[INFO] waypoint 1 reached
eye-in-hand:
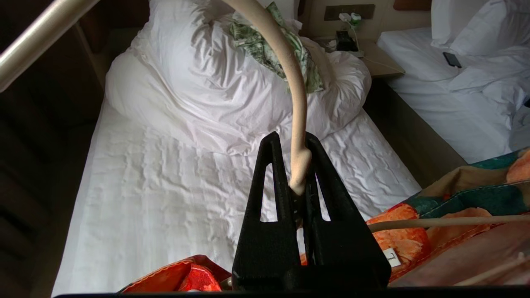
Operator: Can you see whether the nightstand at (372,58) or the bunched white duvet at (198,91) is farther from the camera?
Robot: the nightstand
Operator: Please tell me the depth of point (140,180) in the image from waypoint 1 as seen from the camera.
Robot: ~36.9 inches
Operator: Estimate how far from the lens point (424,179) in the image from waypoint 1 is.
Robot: ~69.2 inches
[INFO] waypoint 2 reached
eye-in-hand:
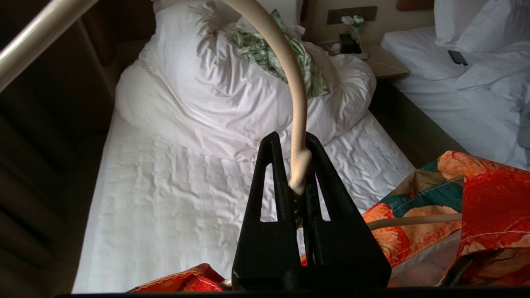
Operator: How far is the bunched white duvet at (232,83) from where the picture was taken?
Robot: ~36.0 inches
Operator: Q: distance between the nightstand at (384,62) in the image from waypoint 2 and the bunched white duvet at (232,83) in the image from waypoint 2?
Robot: ~53.1 inches
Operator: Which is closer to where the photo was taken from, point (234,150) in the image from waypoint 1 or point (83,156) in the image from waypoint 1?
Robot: point (234,150) in the image from waypoint 1
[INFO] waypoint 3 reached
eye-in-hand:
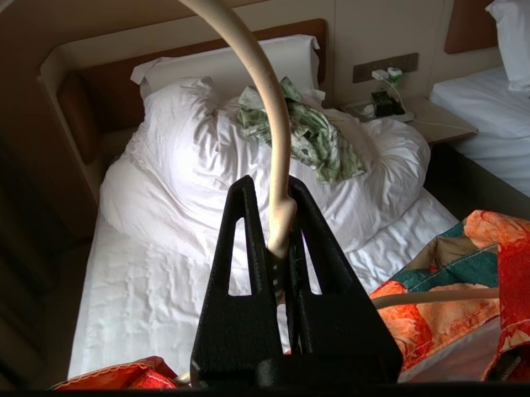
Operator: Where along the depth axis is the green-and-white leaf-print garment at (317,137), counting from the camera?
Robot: ~40.7 inches
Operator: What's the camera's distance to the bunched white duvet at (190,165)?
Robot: ~38.3 inches
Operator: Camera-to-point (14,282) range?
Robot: ~61.5 inches
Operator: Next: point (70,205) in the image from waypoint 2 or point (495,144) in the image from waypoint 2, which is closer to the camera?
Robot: point (495,144) in the image from waypoint 2
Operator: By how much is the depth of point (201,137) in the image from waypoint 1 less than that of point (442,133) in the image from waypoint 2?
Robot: 23.1 inches
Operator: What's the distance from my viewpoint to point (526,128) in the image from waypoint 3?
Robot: ~61.4 inches
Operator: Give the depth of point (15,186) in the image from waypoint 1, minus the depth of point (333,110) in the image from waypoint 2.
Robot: 10.1 inches
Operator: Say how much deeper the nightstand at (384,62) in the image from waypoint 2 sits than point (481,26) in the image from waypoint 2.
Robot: ~12.5 inches
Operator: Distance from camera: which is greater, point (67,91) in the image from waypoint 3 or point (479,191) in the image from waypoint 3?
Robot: point (479,191) in the image from waypoint 3
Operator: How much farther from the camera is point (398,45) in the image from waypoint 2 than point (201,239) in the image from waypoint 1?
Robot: 40.9 inches
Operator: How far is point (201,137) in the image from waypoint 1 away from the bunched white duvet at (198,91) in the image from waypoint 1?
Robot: ~7.1 inches
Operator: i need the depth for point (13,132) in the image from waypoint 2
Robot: ~54.9 inches
